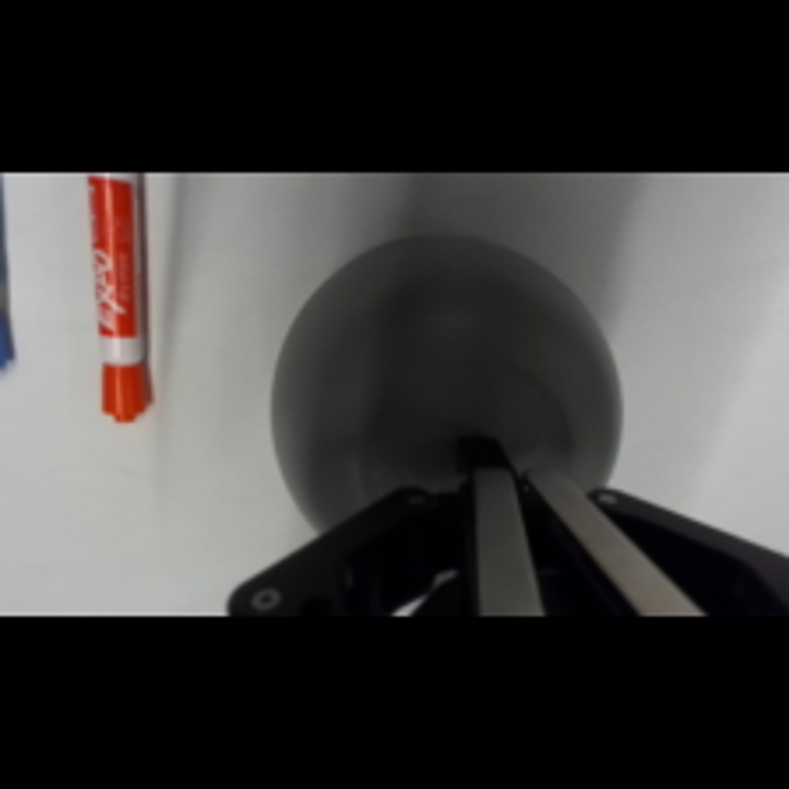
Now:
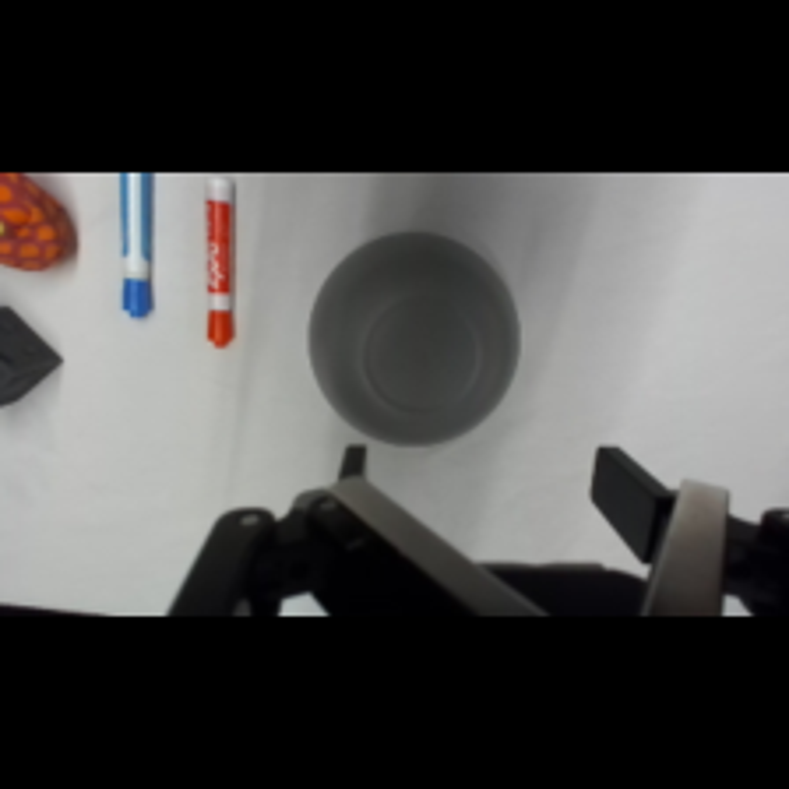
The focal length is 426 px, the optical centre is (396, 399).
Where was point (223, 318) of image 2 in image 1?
[129, 376]
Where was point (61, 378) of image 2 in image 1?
out of view
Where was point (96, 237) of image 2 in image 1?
out of view
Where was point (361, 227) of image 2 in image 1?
[361, 231]
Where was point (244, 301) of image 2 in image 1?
[166, 348]
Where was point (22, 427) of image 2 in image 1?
out of view
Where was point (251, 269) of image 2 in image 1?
[177, 297]
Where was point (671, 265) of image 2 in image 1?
out of view
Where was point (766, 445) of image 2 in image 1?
out of view
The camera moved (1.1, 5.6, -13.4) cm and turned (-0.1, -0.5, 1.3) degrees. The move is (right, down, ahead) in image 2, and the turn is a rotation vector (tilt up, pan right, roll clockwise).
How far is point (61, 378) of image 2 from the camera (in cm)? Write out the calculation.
In image 1: out of view, so can't triangulate
Depth by eye ≈ 34.7 cm
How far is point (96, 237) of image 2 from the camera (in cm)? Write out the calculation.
In image 1: out of view, so can't triangulate
Depth by eye ≈ 32.1 cm
